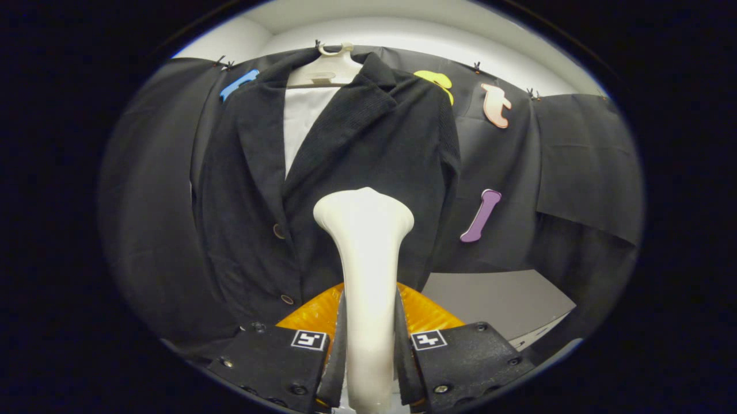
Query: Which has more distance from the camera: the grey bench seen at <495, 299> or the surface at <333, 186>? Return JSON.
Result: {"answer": "grey bench seen at <495, 299>"}
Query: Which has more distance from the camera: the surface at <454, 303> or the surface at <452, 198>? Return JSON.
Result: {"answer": "surface at <454, 303>"}
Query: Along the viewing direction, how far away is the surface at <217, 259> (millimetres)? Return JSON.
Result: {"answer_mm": 220}
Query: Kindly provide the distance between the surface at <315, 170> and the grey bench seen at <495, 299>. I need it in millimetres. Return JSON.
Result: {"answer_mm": 505}
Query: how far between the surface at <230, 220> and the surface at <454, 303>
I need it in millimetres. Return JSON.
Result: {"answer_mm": 463}
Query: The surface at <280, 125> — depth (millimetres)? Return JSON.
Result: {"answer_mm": 200}
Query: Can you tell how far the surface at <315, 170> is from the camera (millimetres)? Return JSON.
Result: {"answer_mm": 202}
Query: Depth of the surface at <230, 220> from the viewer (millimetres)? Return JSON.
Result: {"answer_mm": 210}
